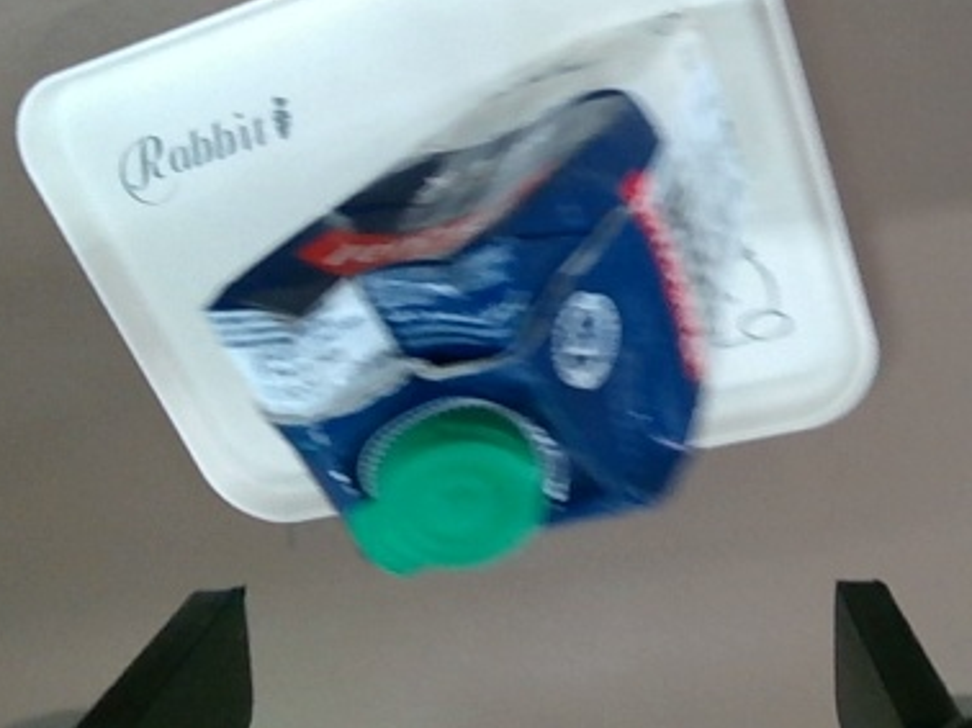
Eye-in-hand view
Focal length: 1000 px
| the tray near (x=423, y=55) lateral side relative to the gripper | left |
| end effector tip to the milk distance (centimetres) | 4.8 |
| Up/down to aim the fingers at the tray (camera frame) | up |
